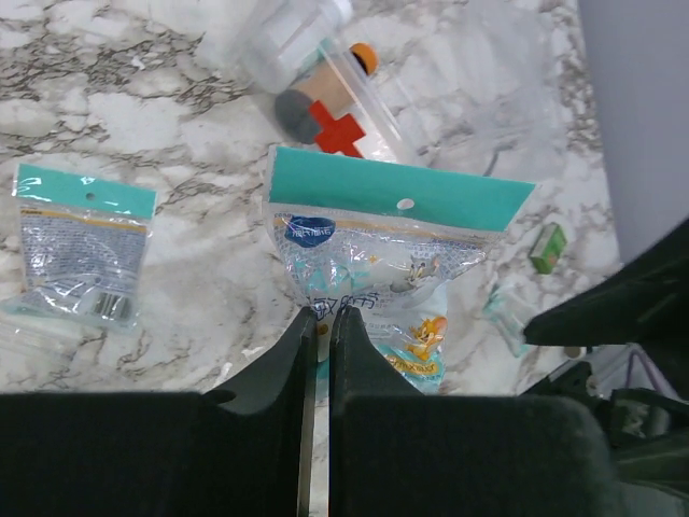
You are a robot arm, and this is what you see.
1. Give me the depth of the green box @ x=549, y=246. Round it.
~21 in
2. Find which of the surface at x=263, y=462 and the surface at x=213, y=58 lies farther from the camera.
the surface at x=213, y=58
3. What depth would a depth sensor at the camera report for the red cross @ x=323, y=108? Round it.
~12 in
4. Depth of the surface at x=243, y=373 from the viewer? Round it.
~3 in
5. The surface at x=291, y=377: less than 7 in from camera? Yes or no?
yes
6. Is the surface at x=229, y=32 further away from the camera than the surface at x=399, y=499? Yes or no?
yes
7. Can you tell if the surface at x=524, y=349 is more than 15 in away from the camera? Yes or no?
yes
